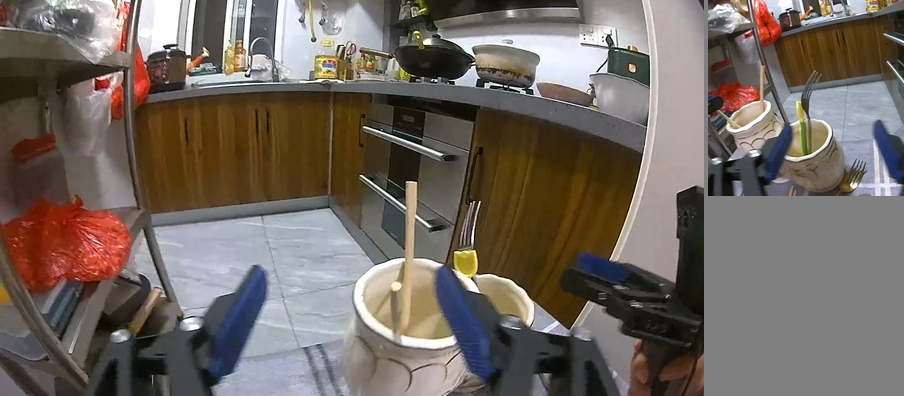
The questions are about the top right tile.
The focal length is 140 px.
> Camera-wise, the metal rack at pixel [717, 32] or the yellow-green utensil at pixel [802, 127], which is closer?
The yellow-green utensil is closer.
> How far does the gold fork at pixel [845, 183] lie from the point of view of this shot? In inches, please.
The gold fork at pixel [845, 183] sits about 7.5 in away.
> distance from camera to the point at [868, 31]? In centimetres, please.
About 127.0 cm.
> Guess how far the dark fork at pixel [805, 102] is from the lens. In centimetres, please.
Close to 20.8 cm.
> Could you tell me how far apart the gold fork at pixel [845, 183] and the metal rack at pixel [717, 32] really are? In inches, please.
29.1 in
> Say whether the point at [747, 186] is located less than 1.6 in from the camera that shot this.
No.
